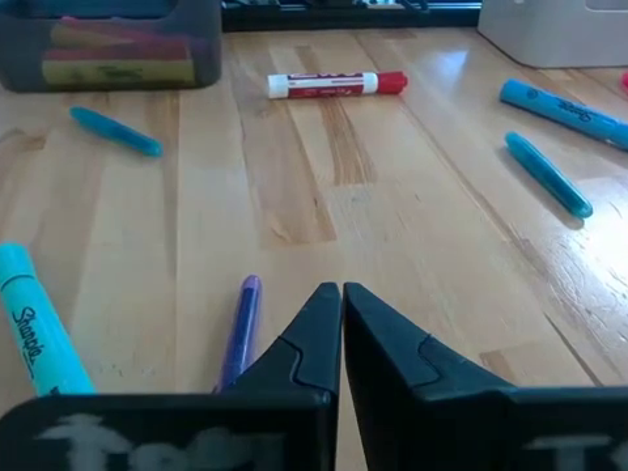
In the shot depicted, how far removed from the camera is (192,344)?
7.37 inches

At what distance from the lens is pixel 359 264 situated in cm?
22.7

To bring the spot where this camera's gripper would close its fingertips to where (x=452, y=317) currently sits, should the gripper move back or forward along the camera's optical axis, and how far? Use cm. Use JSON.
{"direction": "forward", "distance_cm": 9.7}

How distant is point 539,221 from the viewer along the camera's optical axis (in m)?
0.260

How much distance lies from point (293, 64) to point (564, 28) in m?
0.258

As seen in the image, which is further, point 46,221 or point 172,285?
point 46,221

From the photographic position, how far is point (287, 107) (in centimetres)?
34.4

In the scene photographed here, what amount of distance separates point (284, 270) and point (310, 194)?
65 mm

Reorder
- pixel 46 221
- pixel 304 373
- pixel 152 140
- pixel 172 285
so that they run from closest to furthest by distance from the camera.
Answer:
pixel 304 373, pixel 172 285, pixel 46 221, pixel 152 140

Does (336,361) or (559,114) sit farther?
(559,114)

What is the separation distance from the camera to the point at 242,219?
24.7cm

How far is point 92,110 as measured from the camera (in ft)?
1.064

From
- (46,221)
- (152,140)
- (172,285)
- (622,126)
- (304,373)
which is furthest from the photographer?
(622,126)

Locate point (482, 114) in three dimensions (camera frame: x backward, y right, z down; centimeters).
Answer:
(-35.5, 14.0, -10.1)

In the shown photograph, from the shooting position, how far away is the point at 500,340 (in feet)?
0.650

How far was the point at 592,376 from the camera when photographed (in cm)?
18.8

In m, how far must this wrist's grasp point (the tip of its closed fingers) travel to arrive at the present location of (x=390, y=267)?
0.121

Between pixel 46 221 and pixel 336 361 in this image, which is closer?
pixel 336 361

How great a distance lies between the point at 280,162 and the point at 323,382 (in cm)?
24.1

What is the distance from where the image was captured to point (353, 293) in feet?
0.322

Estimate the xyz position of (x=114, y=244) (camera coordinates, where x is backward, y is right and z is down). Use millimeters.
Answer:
(-227, -107, 5)

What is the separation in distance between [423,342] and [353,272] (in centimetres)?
14.9

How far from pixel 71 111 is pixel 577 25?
1.471 ft

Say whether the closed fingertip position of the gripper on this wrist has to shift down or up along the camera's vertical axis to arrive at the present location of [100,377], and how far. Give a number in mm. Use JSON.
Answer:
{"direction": "down", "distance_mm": 41}

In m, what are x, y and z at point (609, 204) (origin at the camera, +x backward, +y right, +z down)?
(-0.277, 0.192, -0.020)

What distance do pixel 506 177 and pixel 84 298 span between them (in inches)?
10.54

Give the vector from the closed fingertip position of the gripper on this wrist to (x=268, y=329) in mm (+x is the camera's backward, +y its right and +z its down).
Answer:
(-86, -30, 25)
